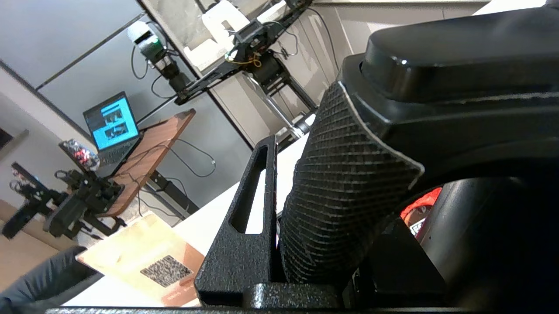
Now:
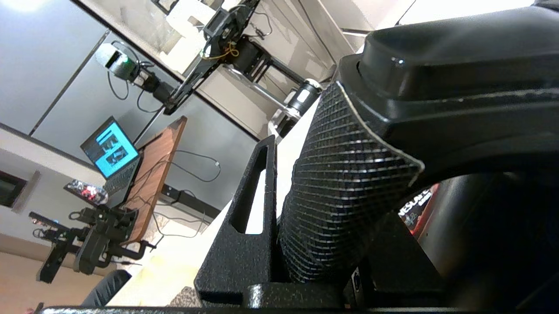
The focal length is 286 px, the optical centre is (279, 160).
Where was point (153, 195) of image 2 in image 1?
[144, 175]
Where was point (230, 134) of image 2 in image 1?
[230, 140]
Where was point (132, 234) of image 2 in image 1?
[112, 208]
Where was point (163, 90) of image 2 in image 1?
[180, 80]
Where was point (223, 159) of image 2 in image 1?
[219, 161]
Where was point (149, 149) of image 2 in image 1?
[150, 132]
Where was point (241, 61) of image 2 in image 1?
[261, 73]
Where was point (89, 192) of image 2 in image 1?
[83, 155]
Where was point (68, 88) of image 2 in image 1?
[89, 54]
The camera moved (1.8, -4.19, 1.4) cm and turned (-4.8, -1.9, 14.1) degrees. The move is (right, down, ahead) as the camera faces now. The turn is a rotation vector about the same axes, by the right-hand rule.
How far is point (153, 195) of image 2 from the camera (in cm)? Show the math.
Same point in image 1: (144, 175)
Lens distortion: small
Without the rotation = (144, 175) rotated by (4.8, 1.9, -14.1) degrees = (161, 182)
Shift in y = 182 - 195 = -13 px
Pixels from centre = 182 - 160 = 22 px
Depth = (focal length * move down - pixels from centre * move ahead) / shift = (286 * (-4.19) - 22 * 1.4) / (-13) = (-1198.34 - 30.8) / (-13) = -1229.14 / (-13) = 94.5 cm
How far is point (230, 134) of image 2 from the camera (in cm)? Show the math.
Same point in image 1: (230, 140)
Lens distortion: small
Without the rotation = (230, 140) rotated by (4.8, 1.9, -14.1) degrees = (233, 128)
Shift in y = 128 - 134 = -6 px, too small to triangulate
Depth by eye: about 175.0 cm
